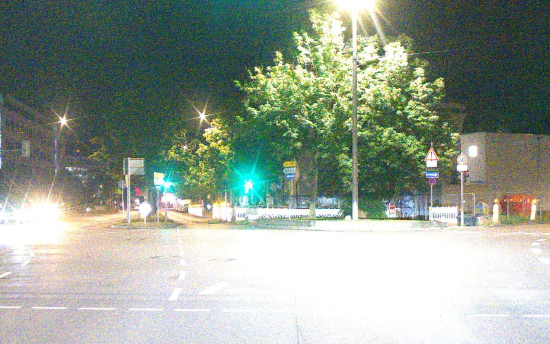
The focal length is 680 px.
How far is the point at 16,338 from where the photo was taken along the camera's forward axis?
7.78 m

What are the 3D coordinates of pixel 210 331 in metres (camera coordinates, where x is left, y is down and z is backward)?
(0.77, 1.80, -8.04)

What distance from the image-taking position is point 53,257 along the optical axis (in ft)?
64.7

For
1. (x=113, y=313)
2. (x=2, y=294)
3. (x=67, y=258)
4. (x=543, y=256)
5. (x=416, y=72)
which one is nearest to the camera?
(x=113, y=313)

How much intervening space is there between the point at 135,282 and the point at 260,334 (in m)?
5.96

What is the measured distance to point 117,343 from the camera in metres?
7.42

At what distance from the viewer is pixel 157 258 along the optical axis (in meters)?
18.9

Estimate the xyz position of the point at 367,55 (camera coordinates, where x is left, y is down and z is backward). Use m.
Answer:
(-5.84, -6.97, -42.59)

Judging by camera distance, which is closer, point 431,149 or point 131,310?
point 131,310

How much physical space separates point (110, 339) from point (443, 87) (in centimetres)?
4017

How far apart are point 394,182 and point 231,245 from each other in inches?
950

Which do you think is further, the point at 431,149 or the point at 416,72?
the point at 431,149

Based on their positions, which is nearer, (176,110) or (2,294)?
(2,294)

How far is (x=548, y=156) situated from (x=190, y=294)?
73.6 metres

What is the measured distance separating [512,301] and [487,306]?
24.8 inches

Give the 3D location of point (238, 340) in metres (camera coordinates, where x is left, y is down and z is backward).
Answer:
(0.42, 1.82, -7.68)

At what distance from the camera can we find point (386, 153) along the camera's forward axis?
144 feet

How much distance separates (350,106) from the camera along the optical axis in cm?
4350

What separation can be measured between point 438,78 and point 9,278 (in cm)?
3596

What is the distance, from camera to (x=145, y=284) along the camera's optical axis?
12.9 metres

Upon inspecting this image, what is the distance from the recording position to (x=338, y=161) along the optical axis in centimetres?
4035

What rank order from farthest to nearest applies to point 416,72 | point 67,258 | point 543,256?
1. point 416,72
2. point 67,258
3. point 543,256

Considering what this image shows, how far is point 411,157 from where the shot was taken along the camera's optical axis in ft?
138
